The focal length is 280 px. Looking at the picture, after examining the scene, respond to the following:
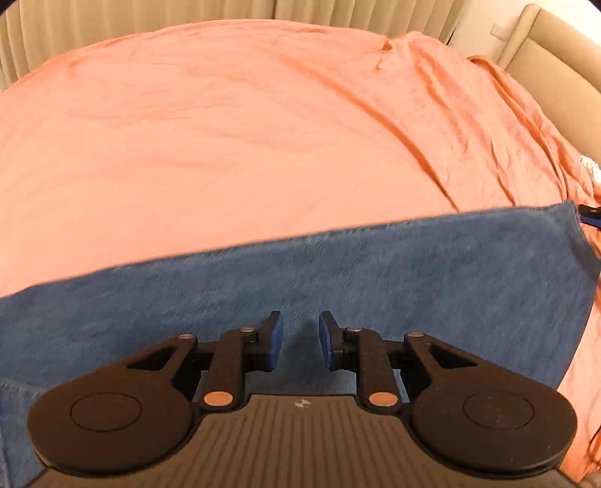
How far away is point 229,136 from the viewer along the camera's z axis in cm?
27.4

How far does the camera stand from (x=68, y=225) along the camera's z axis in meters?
0.18

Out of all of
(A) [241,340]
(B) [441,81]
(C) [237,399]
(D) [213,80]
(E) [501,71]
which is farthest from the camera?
(E) [501,71]

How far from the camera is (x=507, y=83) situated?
56.1 centimetres

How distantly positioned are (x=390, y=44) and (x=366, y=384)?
2.560 feet

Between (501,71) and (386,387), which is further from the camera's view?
(501,71)

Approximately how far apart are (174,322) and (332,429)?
0.13 m

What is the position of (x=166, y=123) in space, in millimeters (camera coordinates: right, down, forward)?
(-160, -149, 268)

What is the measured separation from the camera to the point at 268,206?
23.7 cm

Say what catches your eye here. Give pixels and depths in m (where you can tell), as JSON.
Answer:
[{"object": "padded beige headboard", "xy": [556, 56]}, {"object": "orange bed sheet", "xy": [225, 131], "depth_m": 0.277}]

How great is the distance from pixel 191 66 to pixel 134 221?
32.2 cm

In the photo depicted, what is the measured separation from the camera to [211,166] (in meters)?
0.25

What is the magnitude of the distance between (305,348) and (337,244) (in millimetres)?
77

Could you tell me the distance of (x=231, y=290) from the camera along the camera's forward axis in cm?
16.8

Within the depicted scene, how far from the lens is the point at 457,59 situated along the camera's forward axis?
55.8 cm

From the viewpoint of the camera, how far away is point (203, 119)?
0.926 feet

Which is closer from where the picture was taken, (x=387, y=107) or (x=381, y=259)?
(x=381, y=259)

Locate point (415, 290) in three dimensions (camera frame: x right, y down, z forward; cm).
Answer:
(8.3, 2.8, 20.0)
